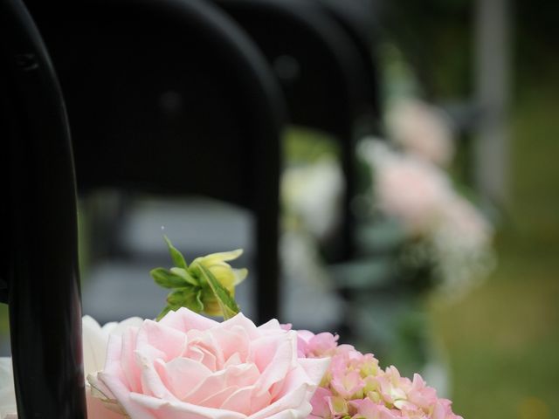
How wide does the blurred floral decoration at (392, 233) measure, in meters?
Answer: About 0.19m.
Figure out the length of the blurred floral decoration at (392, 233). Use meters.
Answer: About 0.27m.
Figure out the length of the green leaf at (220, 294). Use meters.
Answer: About 0.03m.
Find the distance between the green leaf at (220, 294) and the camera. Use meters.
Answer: About 0.78m.
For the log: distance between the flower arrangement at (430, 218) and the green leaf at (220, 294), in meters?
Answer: About 0.79m.
